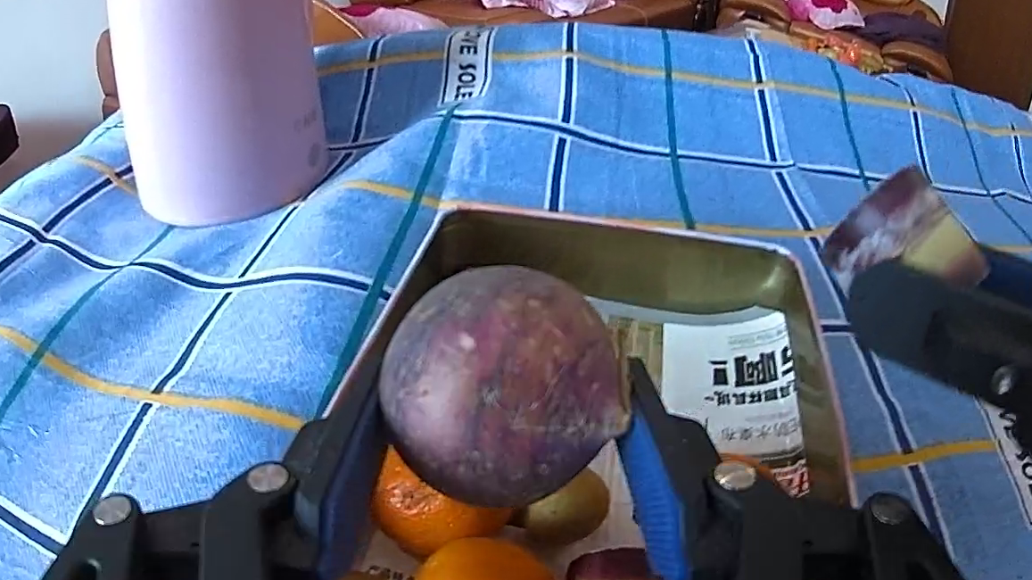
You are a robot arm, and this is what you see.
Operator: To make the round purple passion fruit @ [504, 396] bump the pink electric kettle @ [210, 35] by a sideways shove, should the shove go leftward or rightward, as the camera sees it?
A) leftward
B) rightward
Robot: A) leftward
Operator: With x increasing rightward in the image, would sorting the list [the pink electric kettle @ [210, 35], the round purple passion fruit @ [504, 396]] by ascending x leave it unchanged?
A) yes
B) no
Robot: A) yes
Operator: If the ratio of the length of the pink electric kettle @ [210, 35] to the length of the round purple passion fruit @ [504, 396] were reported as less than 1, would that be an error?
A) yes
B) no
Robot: A) yes
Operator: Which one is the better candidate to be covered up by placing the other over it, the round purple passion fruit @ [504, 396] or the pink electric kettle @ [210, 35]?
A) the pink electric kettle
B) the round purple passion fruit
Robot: B) the round purple passion fruit
